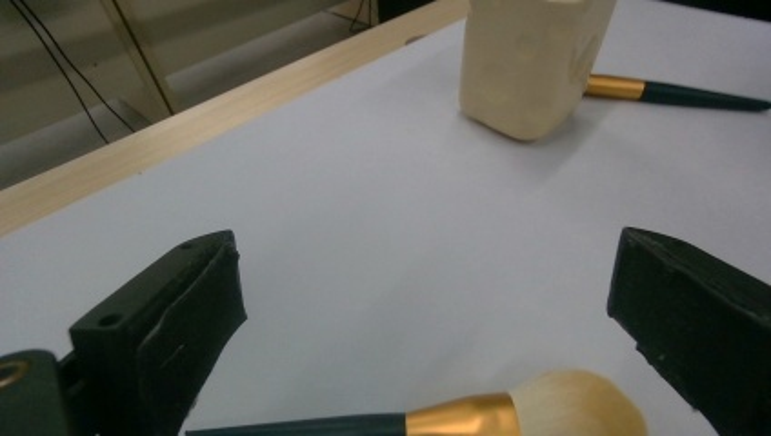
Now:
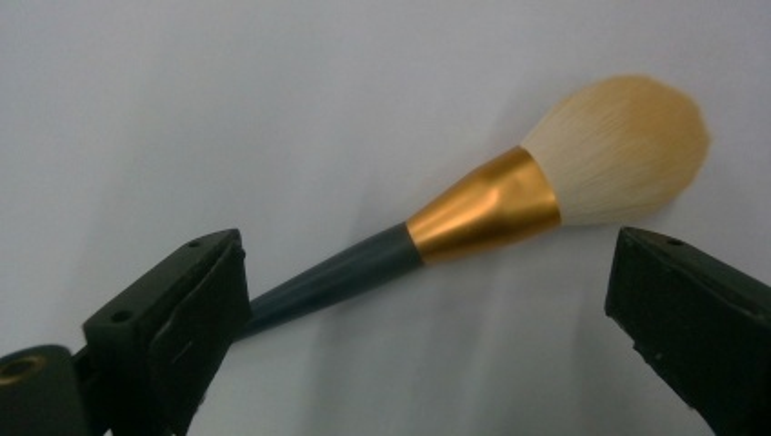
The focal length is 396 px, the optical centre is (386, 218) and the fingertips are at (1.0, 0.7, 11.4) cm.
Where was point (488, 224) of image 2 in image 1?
out of view
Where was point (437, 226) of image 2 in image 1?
[427, 426]
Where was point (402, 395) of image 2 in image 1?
out of view
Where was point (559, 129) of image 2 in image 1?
[536, 391]
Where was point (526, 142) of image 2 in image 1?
[512, 391]
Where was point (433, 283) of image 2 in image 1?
out of view
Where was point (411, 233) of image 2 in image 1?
[407, 423]
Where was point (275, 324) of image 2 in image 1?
out of view
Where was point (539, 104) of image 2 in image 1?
[533, 371]
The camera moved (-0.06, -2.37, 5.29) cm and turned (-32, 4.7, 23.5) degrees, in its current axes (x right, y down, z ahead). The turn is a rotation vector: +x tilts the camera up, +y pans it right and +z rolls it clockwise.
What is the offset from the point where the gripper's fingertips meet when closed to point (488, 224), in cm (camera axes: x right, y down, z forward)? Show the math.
Same point in image 1: out of view, so can't triangulate
Depth: about 12.4 cm
Right of the camera = (x - centre x) * depth / focal length = (488 - 386) * 12.4 / 396 = 3.2 cm
Down from the camera = (y - centre y) * depth / focal length = (224 - 218) * 12.4 / 396 = 0.2 cm
Offset = (right, down, depth) - fingertips = (3.2, 0.2, 12.4) - (1.0, 0.7, 11.4) = (2.2, -0.5, 1.0) cm
Would closing now pinch that exact spot? maybe
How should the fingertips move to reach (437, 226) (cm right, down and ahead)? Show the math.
Same point in image 1: (427, 426)
Lens distortion: small
Corrected for the turn = (427, 426) rotated by (32, -4.7, -23.5) degrees = (420, 170)
Parallax in y = 170 - 226 = -56 px
Pixels from centre = 170 - 218 = -48 px
Depth = (focal length * move down - pixels from centre * move ahead) / parallax = (396 * (-2.37) - (-48) * 5.29) / (-56) = (-938.52 - (-253.92)) / (-56) = -684.6 / (-56) = 12.2 cm
Right of the camera = (x - centre x) * depth / focal length = (437 - 386) * 12.2 / 396 = 1.6 cm
Down from the camera = (y - centre y) * depth / focal length = (226 - 218) * 12.2 / 396 = 0.2 cm
Offset = (right, down, depth) - fingertips = (1.6, 0.2, 12.2) - (1.0, 0.7, 11.4) = (0.6, -0.5, 0.8) cm
Would closing now pinch that exact spot? maybe
